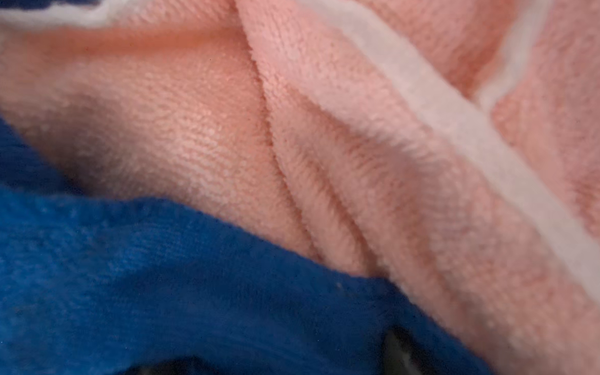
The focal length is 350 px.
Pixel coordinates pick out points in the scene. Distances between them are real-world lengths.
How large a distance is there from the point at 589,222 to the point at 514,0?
49 millimetres

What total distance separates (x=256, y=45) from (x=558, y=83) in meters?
0.06

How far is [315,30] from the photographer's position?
0.218 feet

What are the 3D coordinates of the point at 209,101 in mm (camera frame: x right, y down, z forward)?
(-22, -20, 80)

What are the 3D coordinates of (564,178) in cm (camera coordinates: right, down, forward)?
(5.6, -0.2, 7.8)

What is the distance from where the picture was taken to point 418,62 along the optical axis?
0.203ft

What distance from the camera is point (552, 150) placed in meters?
0.07

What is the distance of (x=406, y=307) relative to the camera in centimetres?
8.9

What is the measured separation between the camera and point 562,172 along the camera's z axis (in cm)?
7.7

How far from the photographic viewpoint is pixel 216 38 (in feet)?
0.27

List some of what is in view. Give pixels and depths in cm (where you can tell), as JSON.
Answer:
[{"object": "pink towel", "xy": [396, 63], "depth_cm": 6.2}, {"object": "blue towel", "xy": [77, 276]}]

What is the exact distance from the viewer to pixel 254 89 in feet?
0.28

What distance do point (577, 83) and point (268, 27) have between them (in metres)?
0.06

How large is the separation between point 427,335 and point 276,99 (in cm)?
6.4

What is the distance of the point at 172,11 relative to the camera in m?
0.07
